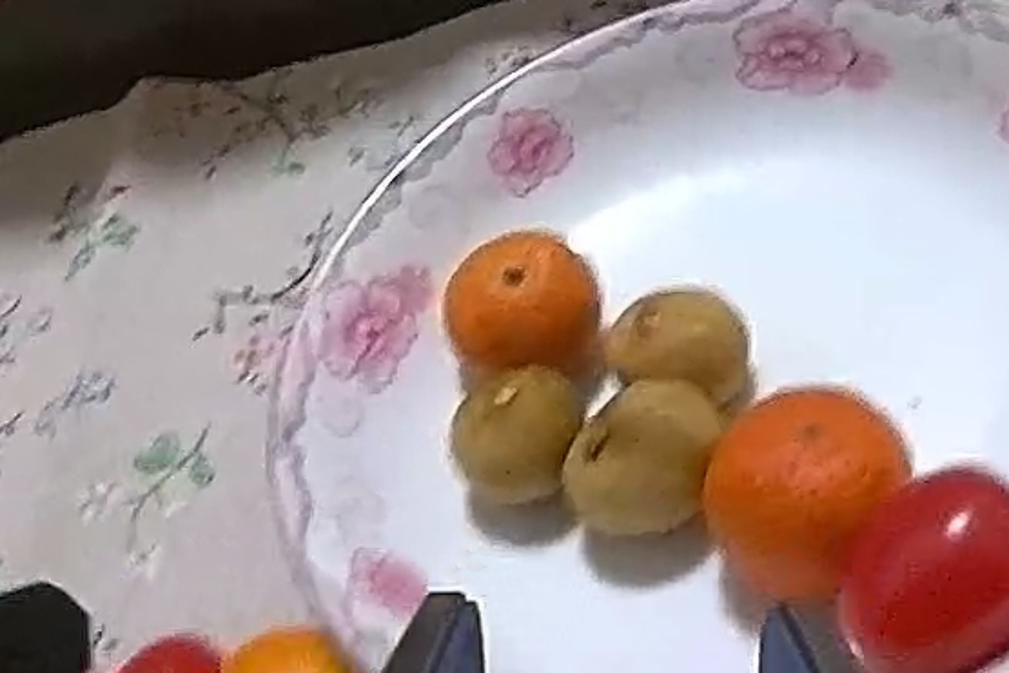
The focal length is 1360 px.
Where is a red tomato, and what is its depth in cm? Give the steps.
Location: (942, 579)
Edges: (893, 496), (999, 658)
Size in pixels = √((999 − 893)² + (658 − 496)²) = 194 px
Real size ≈ 3.0 cm
Depth = focal length × real size / size in pixels = 1360 × 3.0 / 194 = 21.0 cm
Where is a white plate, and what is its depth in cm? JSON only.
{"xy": [875, 200], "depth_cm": 28.5}
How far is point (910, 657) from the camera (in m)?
0.200
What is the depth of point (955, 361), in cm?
25.6
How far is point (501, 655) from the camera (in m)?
0.237
